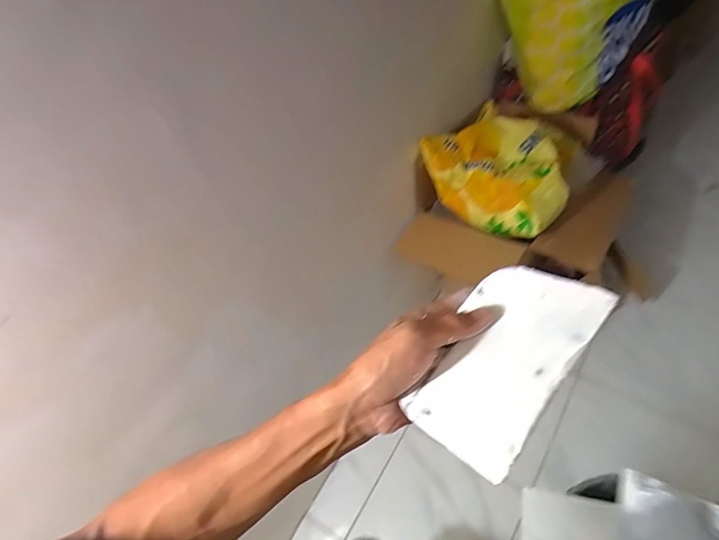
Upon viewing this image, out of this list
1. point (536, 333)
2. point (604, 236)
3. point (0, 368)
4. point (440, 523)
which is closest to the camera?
point (536, 333)

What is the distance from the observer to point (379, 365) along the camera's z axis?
0.290 meters

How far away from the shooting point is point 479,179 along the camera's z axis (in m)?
1.065

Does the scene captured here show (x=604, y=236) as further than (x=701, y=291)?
No

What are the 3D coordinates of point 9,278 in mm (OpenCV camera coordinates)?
(-380, 10, 454)

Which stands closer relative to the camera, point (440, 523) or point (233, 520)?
point (233, 520)

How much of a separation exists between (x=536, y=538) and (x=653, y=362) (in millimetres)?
712

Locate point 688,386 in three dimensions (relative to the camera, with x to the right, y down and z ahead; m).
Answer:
(0.960, 0.340, 1.219)

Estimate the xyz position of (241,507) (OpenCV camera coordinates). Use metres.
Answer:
(-0.089, 0.178, 0.313)

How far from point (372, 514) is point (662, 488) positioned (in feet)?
3.736

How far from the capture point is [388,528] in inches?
48.21

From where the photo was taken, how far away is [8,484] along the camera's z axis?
543 millimetres

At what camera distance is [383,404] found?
0.982ft

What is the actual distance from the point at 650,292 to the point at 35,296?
5.120ft

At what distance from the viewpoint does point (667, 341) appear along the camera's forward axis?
1.283 m

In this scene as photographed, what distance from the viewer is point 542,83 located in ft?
4.024

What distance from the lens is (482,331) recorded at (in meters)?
0.304

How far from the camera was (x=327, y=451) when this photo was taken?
31.2 cm

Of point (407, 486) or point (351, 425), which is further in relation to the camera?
point (407, 486)

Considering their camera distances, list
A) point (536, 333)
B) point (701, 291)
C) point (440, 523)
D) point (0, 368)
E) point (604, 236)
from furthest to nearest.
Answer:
point (701, 291) > point (440, 523) > point (604, 236) > point (0, 368) > point (536, 333)

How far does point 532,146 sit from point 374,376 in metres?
1.008

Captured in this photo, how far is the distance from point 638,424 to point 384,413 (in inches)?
48.22

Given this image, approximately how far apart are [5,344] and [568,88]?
1381mm
